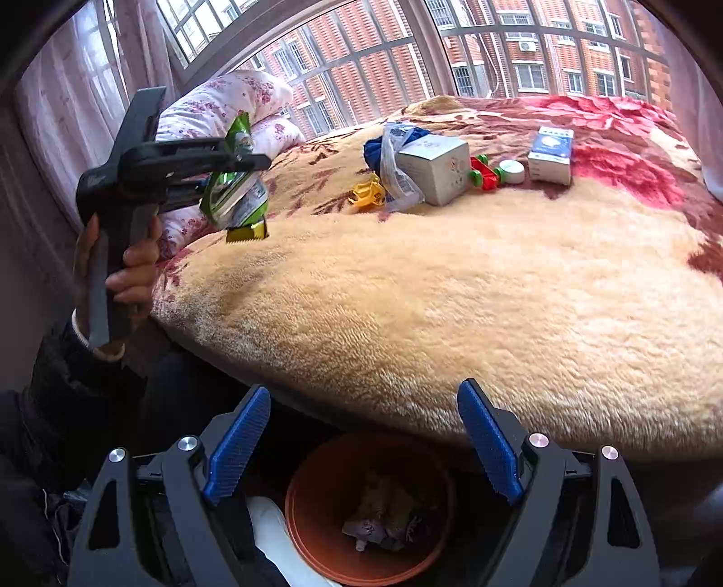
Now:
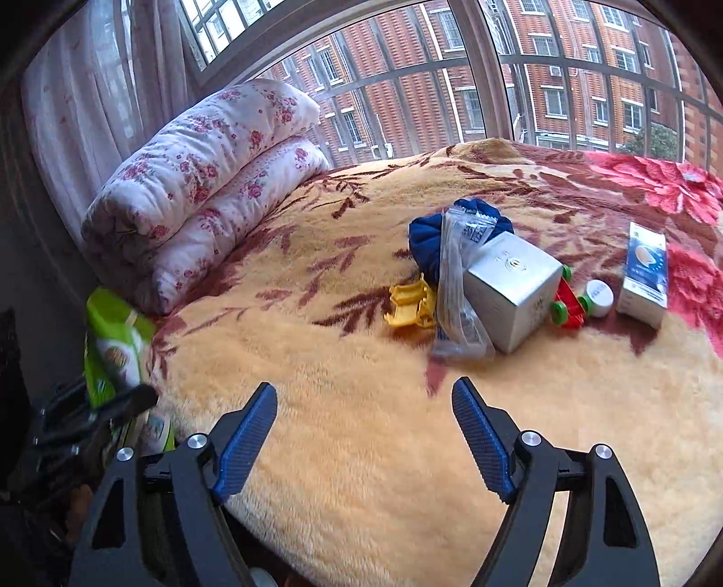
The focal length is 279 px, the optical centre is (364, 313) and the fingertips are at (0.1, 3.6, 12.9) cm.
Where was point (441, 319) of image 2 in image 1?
[385, 185]
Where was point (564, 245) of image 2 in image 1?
[487, 149]
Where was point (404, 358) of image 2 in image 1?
[363, 216]
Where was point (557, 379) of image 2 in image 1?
[478, 212]
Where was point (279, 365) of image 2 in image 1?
[273, 240]
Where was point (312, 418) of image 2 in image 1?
[298, 254]
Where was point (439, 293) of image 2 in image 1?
[381, 170]
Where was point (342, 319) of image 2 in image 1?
[320, 212]
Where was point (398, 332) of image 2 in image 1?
[361, 210]
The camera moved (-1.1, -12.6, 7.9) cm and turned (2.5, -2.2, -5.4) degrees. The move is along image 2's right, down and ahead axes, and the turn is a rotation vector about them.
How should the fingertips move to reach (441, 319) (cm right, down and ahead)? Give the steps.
In image 1: (385, 185)
Lens distortion: too large to triangulate
Depth ≈ 19.5 cm
Right of the camera ≈ 5.6 cm
Down from the camera ≈ 0.4 cm
From the fingertips = (right, down, depth) − fingertips = (5.6, 0.4, 19.5) − (0.1, 3.6, 12.9) = (5.5, -3.2, 6.6) cm
Between the fingers? no
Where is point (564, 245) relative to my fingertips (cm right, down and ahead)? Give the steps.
In image 1: (487, 149)
Lens distortion: too large to triangulate
Depth ≈ 24.1 cm
Right of the camera ≈ 22.0 cm
Down from the camera ≈ -7.5 cm
From the fingertips = (right, down, depth) − fingertips = (22.0, -7.5, 24.1) − (0.1, 3.6, 12.9) = (21.9, -11.1, 11.2) cm
Between the fingers? no
